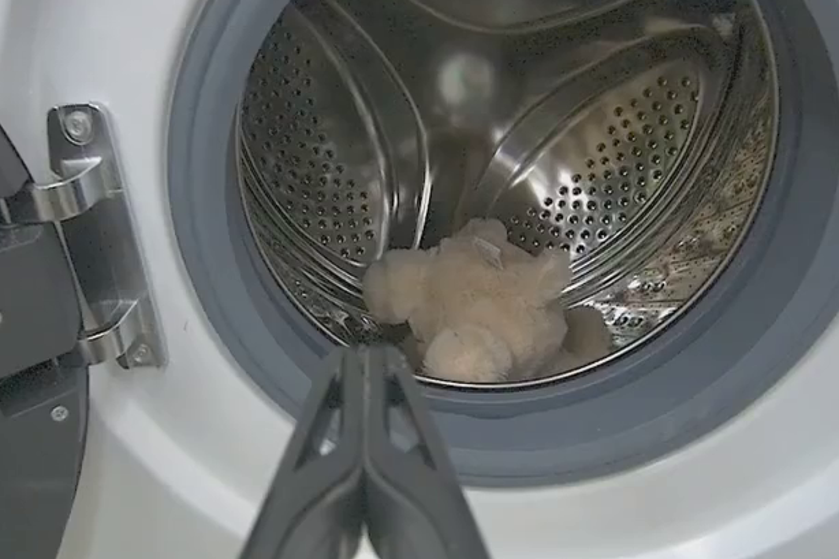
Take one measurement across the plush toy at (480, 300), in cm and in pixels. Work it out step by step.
Real size ≈ 16.6 cm
Edges: (365, 300), (559, 300)
Apparent size = 559 − 365 = 194 px
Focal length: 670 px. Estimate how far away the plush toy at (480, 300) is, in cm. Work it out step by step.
Depth = focal length × real size ÷ apparent size = 670 × 16.6 ÷ 194 = 57.3 cm
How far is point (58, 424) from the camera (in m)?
0.318
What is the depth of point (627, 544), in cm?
42.2
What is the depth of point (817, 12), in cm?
27.0
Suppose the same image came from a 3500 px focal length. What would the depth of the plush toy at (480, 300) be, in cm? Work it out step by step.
Depth = focal length × real size ÷ apparent size = 3500 × 16.6 ÷ 194 = 299.5 cm
